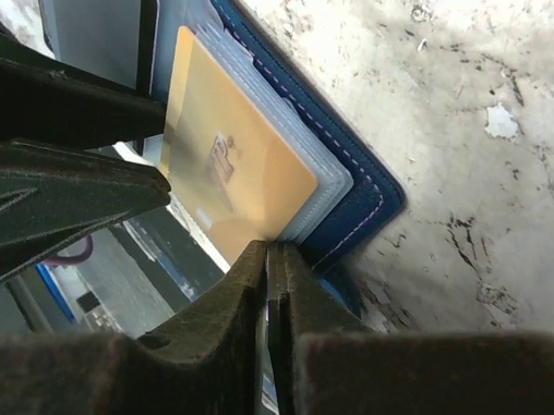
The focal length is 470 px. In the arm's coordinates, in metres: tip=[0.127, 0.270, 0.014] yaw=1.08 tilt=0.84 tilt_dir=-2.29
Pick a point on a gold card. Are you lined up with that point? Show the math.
Gold card: pixel (241, 179)
Going straight down, the gripper lands at: (292, 235)
Error right in the picture ≈ -0.010 m
Error up in the picture ≈ 0.024 m
Picture right, in the arm's axes = (cos(yaw), sin(yaw)) = (cos(1.08), sin(1.08)) = (0.471, 0.882)
Picture up, in the arm's axes = (-sin(yaw), cos(yaw)) = (-0.882, 0.471)
Move = error right × picture right + error up × picture up = -0.010 × (0.471, 0.882) + 0.024 × (-0.882, 0.471) = (-0.026, 0.002) m
Target = tip + move = (0.127, 0.270) + (-0.026, 0.002) = (0.101, 0.272) m
Distance to move = √((-0.026)² + 0.002²) = 0.026 m
Lined up (within 0.02 m)? 0.026 ≥ 0.02, so no
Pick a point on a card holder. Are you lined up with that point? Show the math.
Card holder: pixel (370, 206)
Going straight down, the gripper lands at: (292, 235)
Error right in the picture ≈ 0.031 m
Error up in the picture ≈ 0.037 m
Picture right, in the arm's axes = (cos(yaw), sin(yaw)) = (cos(1.08), sin(1.08)) = (0.471, 0.882)
Picture up, in the arm's axes = (-sin(yaw), cos(yaw)) = (-0.882, 0.471)
Move = error right × picture right + error up × picture up = 0.031 × (0.471, 0.882) + 0.037 × (-0.882, 0.471) = (-0.018, 0.045) m
Target = tip + move = (0.127, 0.270) + (-0.018, 0.045) = (0.109, 0.315) m
Distance to move = √((-0.018)² + 0.045²) = 0.048 m
Lined up (within 0.02 m)? 0.048 ≥ 0.02, so no
